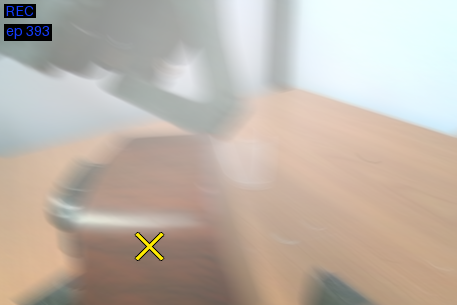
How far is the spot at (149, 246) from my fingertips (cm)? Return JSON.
{"answer_cm": 4.7}

